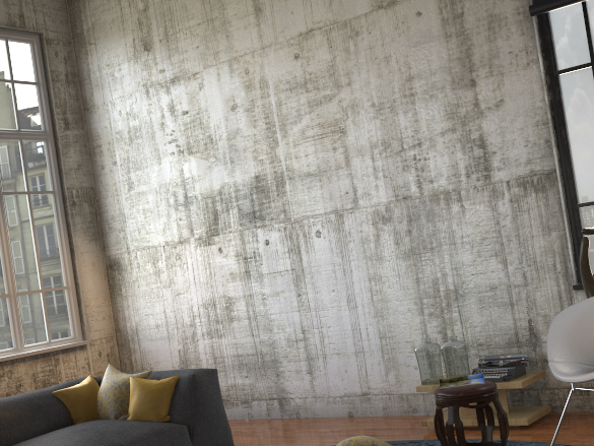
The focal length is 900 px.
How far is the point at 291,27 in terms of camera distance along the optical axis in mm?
8348

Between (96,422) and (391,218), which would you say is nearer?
(96,422)

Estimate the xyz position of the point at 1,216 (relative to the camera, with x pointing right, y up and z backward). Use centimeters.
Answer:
(-299, 6, -903)

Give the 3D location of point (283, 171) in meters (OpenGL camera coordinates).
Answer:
(-0.13, 0.49, -8.48)

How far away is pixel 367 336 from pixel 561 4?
320cm

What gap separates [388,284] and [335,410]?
4.36 ft

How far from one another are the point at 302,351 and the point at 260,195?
60.4 inches

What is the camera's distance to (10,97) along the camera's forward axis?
9.38m

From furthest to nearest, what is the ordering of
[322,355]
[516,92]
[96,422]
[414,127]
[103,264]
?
[103,264] → [322,355] → [414,127] → [516,92] → [96,422]

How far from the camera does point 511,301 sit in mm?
7231

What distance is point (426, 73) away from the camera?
7573 millimetres

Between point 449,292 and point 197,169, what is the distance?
298 centimetres

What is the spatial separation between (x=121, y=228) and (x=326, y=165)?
2771 millimetres

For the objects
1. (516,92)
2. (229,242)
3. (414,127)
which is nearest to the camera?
(516,92)

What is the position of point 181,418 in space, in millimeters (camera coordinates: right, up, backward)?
(-772, -1300, -5944)

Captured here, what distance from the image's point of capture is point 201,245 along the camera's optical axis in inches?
359

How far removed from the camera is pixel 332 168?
8.16 m

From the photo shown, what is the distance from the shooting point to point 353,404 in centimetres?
815

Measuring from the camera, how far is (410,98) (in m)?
7.67

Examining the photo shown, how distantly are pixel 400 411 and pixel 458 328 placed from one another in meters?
0.96

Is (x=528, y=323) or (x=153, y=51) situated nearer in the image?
(x=528, y=323)

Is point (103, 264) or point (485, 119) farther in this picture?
point (103, 264)

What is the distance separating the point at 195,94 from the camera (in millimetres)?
9079
